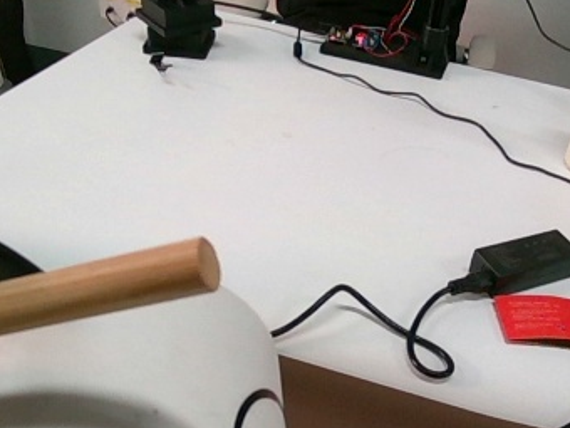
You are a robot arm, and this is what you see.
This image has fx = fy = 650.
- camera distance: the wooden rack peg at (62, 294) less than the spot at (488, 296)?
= Yes.
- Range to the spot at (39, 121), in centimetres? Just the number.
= 82.3
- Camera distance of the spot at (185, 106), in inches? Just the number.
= 34.5
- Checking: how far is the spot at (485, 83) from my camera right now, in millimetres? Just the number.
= 1003
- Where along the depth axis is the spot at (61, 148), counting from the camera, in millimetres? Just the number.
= 778
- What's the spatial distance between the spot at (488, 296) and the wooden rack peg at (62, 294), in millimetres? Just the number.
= 551
